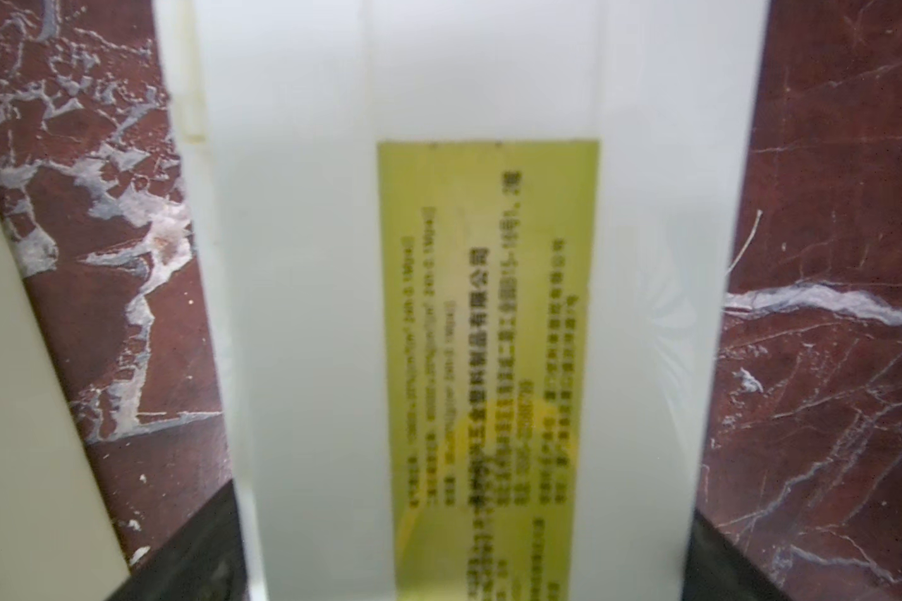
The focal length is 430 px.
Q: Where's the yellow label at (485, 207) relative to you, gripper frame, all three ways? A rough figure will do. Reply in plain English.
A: 1 cm to the right, 7 cm up and 1 cm back to reach the yellow label at (485, 207).
